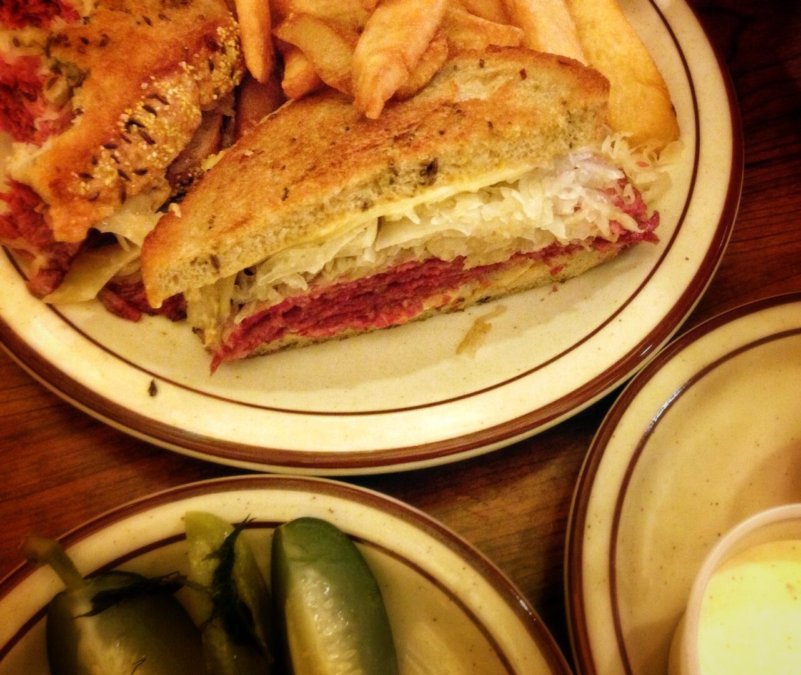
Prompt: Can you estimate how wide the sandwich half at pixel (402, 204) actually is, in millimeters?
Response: 68 mm.

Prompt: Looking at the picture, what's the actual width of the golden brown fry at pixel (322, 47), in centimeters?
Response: 1.3 cm.

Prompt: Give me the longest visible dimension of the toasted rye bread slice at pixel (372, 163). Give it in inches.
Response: 5.4 in.

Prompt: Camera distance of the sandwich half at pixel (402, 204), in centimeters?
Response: 25.4 cm.

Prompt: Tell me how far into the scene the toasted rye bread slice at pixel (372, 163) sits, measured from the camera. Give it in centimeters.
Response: 24.6 cm.

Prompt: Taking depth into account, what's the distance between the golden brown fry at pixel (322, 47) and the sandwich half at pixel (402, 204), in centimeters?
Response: 5.0 cm.

